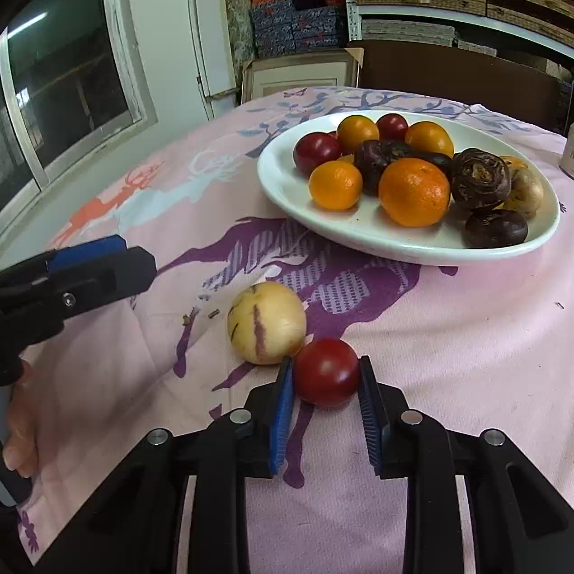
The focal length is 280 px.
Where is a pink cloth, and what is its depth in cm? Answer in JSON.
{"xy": [545, 346], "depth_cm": 12.3}
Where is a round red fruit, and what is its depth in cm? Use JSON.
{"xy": [326, 370], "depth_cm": 10.7}
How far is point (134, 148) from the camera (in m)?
0.878
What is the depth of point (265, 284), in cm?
13.6
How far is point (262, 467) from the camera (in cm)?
6.5
